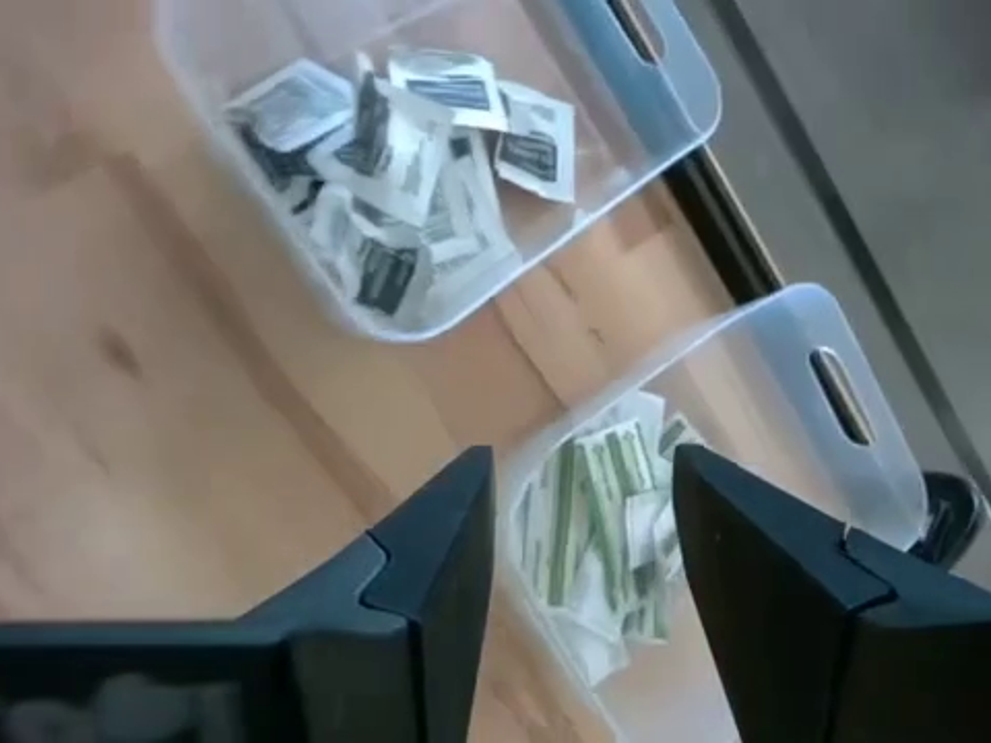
Question for the scene: gripper goes 50 cm ahead in its facing direction — is the white printed packet located at (298, 104) still beyond it? Yes or no?
No.
do i go right to grab the white printed packet located at (298, 104)? Yes or no?
No.
Side of the thin white packet located at (535, 147) with respect to the end effector: left or right?
Left.
Tool tip moves 54 cm along its heading. Still short of the thin white packet located at (535, 147) afterwards? Yes or no?
No.
